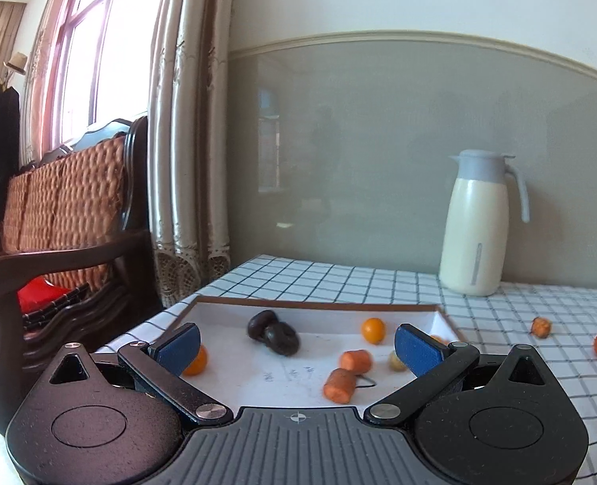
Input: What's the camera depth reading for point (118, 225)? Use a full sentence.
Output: Looking through the camera, point (118, 225) is about 0.717 metres away.
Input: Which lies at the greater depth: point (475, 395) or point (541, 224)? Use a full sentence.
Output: Looking at point (475, 395) and point (541, 224), the one further back is point (541, 224).
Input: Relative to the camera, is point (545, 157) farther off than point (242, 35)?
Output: no
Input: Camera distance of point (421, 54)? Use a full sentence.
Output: The distance between the camera and point (421, 54) comes out to 0.544 metres.
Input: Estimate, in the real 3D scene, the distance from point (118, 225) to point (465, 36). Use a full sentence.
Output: Going straight from point (118, 225) to point (465, 36) covers 1.018 metres.
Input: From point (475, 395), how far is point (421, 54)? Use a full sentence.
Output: As the crow flies, point (475, 395) to point (421, 54) is 0.722 metres.
